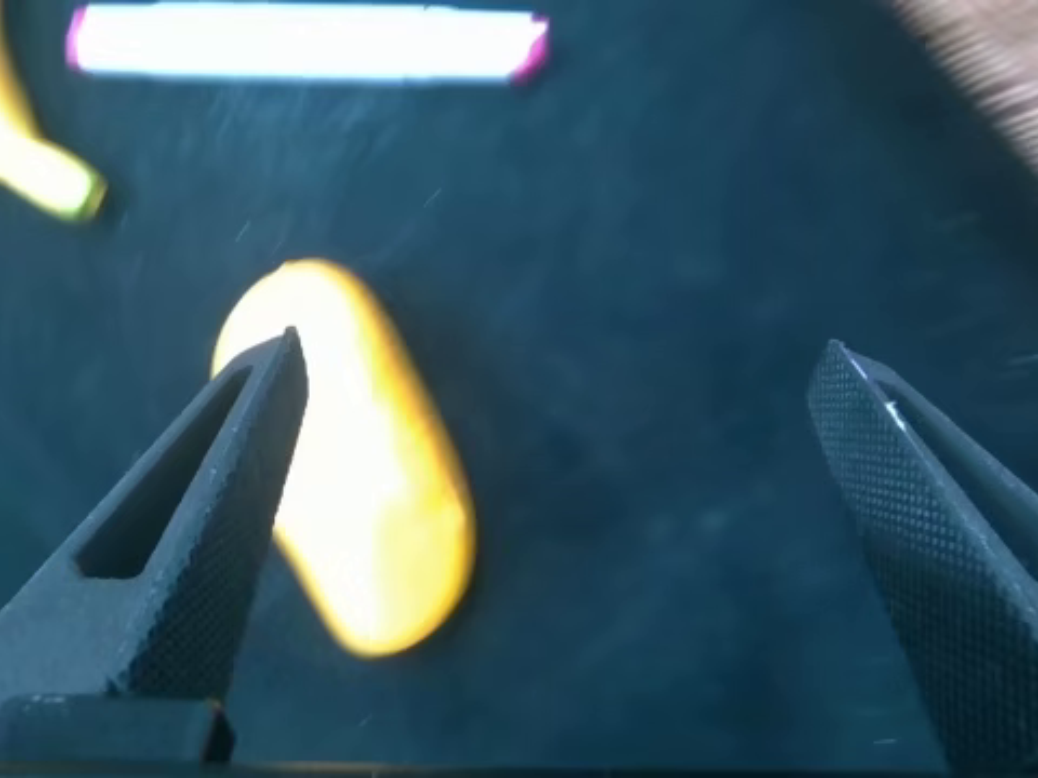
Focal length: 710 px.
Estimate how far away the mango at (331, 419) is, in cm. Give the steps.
True span ≈ 11.8 cm
Edge pixels: (264, 276), (431, 632)
Span in the image = √((431 - 264)² + (632 - 276)²) = 393 px
Depth = focal length · true span / span in the image = 710 · 11.8 / 393 = 21.3 cm
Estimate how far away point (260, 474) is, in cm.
11.0
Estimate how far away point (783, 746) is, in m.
0.233
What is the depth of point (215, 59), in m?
0.226
